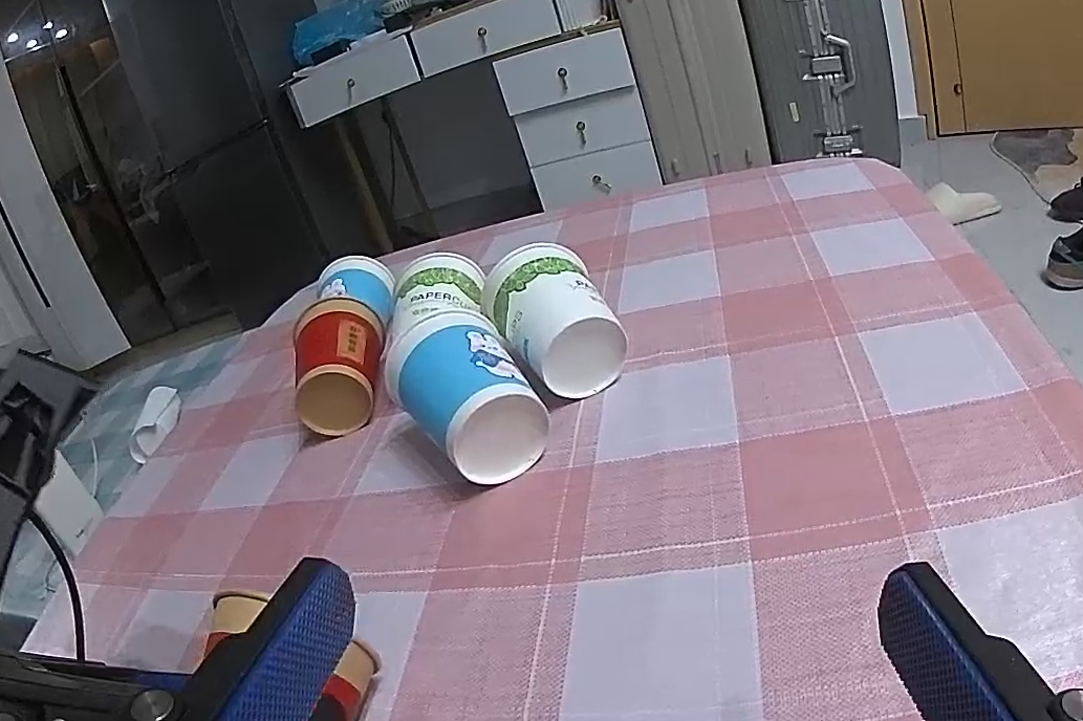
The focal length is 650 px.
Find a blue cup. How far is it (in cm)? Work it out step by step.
Position in the image: (449, 371)
Opposite edges: (422, 428), (517, 367)
Span in pixels = √((517 - 422)² + (428 - 367)²) = 113 px
True span ≈ 5.7 cm
Distance = focal length × true span / span in pixels = 650 × 5.7 / 113 = 32.8 cm
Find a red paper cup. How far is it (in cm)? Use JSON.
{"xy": [338, 333], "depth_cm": 40.9}
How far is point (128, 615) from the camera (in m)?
0.308
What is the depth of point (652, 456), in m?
0.312
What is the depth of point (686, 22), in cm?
138.7
